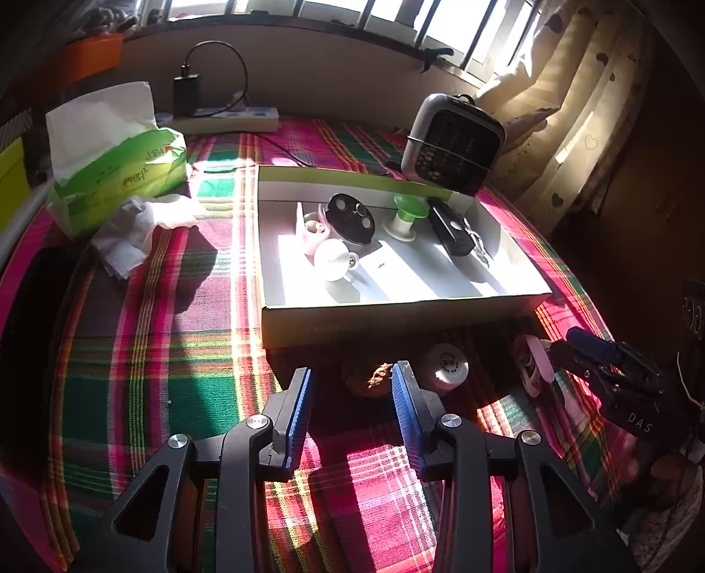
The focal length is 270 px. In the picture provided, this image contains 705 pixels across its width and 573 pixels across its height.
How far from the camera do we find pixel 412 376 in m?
0.105

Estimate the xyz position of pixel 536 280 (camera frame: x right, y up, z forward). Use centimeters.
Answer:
(17.5, 1.8, 21.5)

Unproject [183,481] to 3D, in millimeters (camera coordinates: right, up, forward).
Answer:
(-43, -47, 48)

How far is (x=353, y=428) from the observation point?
0.415ft

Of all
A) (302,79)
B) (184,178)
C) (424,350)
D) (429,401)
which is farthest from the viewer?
(302,79)

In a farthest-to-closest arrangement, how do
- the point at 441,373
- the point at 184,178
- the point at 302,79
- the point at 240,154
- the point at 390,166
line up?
1. the point at 302,79
2. the point at 390,166
3. the point at 240,154
4. the point at 184,178
5. the point at 441,373

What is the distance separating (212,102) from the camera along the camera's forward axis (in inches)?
15.12

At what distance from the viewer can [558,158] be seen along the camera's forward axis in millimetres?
579

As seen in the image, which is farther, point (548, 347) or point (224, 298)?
point (548, 347)

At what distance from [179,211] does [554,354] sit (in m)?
0.300

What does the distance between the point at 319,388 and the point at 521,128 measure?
66.2cm

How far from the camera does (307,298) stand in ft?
0.543

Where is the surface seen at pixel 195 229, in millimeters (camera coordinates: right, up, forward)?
(-120, 54, 180)

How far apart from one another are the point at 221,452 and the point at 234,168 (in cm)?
27.5

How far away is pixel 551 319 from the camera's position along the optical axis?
24.1 cm

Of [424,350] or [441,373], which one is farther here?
[424,350]

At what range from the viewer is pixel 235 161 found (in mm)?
257

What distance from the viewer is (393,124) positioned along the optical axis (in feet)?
1.773

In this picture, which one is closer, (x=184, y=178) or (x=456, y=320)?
(x=456, y=320)

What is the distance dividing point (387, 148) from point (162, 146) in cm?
36.5

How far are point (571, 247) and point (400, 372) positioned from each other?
1071 mm

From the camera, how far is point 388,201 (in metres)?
0.257

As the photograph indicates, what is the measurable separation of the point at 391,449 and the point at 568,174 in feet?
3.235
